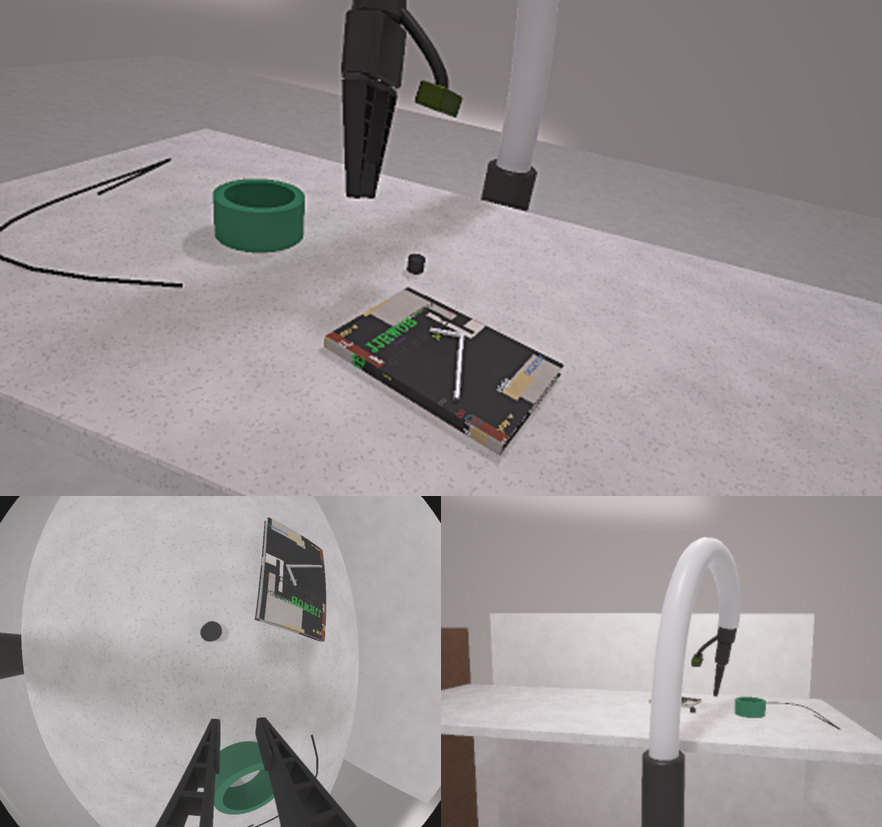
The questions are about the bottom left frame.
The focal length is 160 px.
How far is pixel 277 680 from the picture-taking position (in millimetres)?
196

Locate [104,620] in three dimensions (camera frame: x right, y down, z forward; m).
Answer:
(-0.122, -0.043, 0.136)

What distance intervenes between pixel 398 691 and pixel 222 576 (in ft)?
1.805

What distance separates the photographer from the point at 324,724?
234 millimetres

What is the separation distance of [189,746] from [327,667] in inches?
9.30

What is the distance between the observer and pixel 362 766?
0.346m

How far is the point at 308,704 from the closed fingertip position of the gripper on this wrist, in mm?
163

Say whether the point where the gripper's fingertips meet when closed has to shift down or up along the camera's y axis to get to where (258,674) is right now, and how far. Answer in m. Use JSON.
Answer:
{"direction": "up", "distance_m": 0.032}

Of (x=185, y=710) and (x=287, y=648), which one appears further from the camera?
(x=287, y=648)

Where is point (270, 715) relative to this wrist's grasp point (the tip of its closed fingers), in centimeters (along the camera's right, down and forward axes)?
(5.2, 2.3, 8.6)

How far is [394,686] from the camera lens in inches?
10.63

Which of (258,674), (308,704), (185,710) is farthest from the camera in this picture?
(308,704)

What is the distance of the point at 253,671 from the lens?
185 mm

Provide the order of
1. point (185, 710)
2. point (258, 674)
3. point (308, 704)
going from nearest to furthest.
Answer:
point (185, 710) → point (258, 674) → point (308, 704)

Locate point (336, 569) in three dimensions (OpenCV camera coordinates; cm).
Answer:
(23.0, -18.2, 22.5)

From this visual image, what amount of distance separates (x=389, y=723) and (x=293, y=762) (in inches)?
21.60

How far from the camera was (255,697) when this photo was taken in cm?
18.9

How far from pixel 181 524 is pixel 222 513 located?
6.3cm

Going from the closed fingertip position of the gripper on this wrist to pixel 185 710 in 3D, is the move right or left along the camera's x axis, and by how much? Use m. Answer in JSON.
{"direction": "left", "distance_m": 0.051}

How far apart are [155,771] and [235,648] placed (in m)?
0.183

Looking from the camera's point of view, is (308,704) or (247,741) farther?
(308,704)

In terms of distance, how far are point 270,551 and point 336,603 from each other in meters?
0.158

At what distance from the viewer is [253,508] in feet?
0.562

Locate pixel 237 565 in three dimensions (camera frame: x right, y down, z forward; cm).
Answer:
(2.0, -11.6, 17.1)

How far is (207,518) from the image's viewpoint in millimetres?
156

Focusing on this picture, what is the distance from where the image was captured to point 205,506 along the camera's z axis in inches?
6.00

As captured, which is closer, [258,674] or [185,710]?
[185,710]
